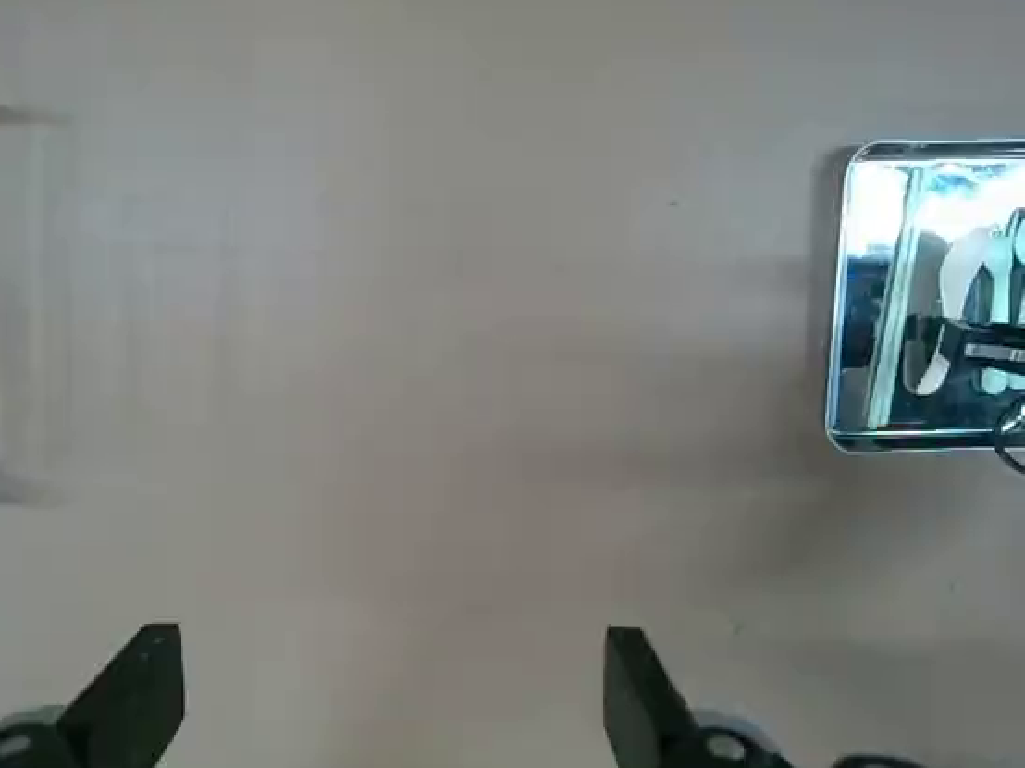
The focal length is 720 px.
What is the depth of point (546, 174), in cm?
60.3
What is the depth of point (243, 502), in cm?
64.6
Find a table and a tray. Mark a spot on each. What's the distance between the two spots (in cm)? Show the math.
Table: pixel (398, 415), depth ≈ 63.6 cm
Tray: pixel (872, 385), depth ≈ 63.0 cm
Offset in the image plane ≈ 41.9 cm
Depth offset = 63.6 - 63.0 = 0.6 cm
Straight-line distance = sqrt(offset in the image plane^2 + depth offset^2) = sqrt(41.9^2 + 0.6^2) = 41.9 cm
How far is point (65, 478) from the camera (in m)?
0.639
